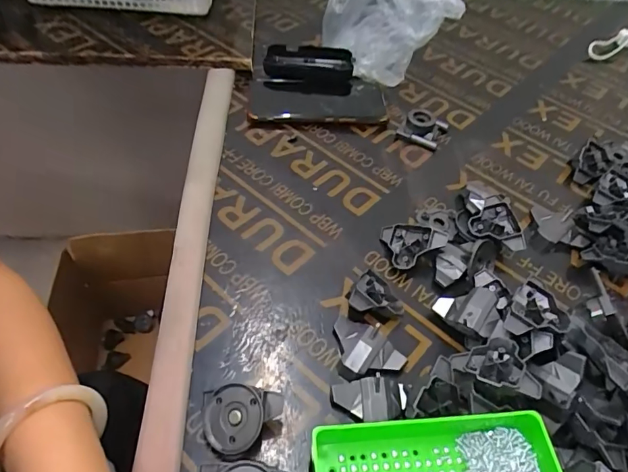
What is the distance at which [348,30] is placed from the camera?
0.586 metres

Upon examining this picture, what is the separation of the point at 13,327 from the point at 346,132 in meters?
0.367

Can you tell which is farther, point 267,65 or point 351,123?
point 267,65

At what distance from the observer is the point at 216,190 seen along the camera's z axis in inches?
17.67

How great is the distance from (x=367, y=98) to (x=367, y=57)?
0.057 m

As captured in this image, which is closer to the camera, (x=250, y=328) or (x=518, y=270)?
(x=250, y=328)

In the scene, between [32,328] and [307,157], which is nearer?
[32,328]

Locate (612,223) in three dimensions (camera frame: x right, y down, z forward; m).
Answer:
(0.274, -0.011, 0.421)

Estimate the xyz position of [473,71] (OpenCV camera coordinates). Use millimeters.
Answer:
(215, -221, 618)

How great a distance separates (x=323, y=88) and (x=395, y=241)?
250 mm

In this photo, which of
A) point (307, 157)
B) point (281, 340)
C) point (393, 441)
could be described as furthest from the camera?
point (307, 157)

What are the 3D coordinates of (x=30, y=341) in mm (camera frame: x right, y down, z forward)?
(-197, 73, 319)

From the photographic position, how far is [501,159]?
1.671ft

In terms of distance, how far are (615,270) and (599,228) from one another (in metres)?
0.044

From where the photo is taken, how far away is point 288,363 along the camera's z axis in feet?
1.143

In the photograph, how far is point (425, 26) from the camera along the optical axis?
484 mm

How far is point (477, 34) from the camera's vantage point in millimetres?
679

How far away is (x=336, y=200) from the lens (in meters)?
0.458

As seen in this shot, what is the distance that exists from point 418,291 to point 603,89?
444 mm

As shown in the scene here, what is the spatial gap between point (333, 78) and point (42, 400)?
0.447 meters

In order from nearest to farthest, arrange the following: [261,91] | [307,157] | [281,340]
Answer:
[281,340] < [307,157] < [261,91]

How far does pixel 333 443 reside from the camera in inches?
11.81

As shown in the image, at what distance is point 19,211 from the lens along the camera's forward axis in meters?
1.191
